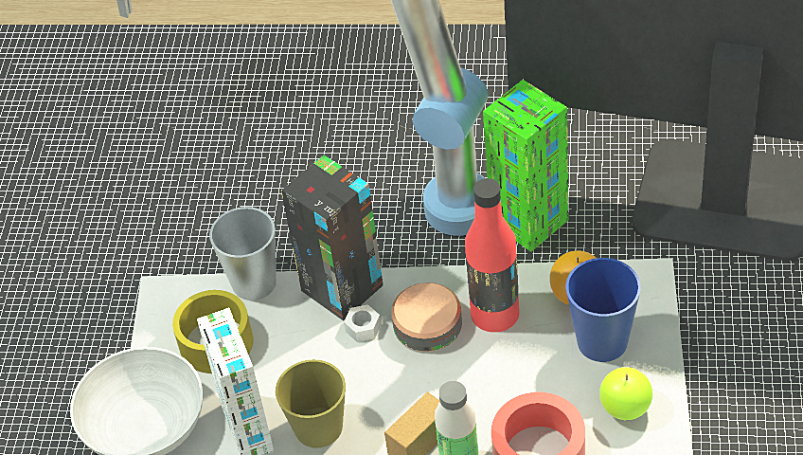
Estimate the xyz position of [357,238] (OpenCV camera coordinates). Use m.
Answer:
(-0.053, 0.013, 2.056)

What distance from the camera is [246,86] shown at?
2.41 meters

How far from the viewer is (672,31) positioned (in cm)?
200.8

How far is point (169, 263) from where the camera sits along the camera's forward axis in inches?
87.22

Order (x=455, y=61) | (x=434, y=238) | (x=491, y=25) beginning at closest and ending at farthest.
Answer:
(x=455, y=61) < (x=434, y=238) < (x=491, y=25)

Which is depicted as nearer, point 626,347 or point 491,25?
point 626,347

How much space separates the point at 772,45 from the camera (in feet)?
6.50

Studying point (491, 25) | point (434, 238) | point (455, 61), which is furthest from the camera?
point (491, 25)

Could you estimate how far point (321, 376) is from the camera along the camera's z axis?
2007 mm

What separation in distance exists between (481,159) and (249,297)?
0.37 m

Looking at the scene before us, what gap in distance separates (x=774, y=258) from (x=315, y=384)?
59.4 cm

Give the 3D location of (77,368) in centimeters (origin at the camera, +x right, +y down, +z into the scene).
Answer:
(-39.9, 17.3, 211.9)

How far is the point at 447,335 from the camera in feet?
6.80

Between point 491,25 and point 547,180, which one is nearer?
point 547,180

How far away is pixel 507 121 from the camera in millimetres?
2041

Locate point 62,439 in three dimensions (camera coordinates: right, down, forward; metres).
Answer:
(-0.405, 0.252, 2.052)

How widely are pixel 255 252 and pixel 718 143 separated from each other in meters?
0.58

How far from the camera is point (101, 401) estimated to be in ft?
6.75

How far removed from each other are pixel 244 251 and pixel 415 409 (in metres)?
0.34

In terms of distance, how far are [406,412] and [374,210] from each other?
14.22 inches

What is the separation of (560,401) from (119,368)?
53.1 cm

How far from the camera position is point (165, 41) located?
97.97 inches
